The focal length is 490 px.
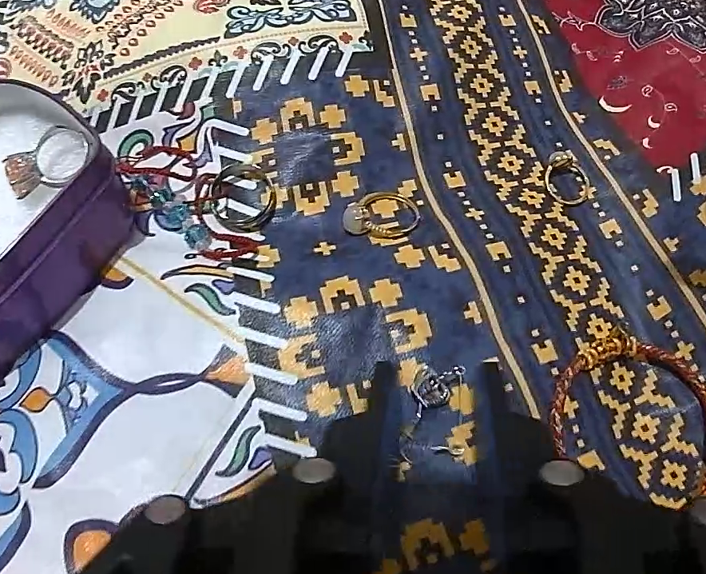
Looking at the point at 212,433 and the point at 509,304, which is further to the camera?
the point at 509,304

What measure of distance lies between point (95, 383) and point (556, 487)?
0.117 meters

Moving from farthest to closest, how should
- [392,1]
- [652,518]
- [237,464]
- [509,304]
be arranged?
[392,1] > [509,304] > [237,464] > [652,518]

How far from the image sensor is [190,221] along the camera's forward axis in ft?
0.504

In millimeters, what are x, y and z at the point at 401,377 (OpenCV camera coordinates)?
(12, 24, 128)

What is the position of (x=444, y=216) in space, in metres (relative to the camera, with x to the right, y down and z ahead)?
(0.031, -0.024, 0.162)

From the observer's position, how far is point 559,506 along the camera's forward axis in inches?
2.73

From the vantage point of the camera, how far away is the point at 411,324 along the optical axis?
13.6 centimetres

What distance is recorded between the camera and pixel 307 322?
5.33 inches

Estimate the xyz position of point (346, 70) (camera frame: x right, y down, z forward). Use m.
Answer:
(-0.005, -0.079, 0.168)

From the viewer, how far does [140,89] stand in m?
0.163

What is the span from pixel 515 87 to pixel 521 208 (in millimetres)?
58

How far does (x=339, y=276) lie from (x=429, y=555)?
3.19 inches

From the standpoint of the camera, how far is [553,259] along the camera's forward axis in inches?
6.02

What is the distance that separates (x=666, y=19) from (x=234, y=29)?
0.665 feet

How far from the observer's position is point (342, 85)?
16.8 centimetres

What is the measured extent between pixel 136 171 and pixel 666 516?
18.0 cm

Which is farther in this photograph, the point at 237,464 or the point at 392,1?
the point at 392,1

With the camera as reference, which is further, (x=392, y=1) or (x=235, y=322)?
(x=392, y=1)

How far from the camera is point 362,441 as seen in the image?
0.306ft

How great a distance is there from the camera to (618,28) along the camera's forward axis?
200 millimetres

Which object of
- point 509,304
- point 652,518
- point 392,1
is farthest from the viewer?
point 392,1

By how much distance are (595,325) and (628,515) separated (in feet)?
0.294
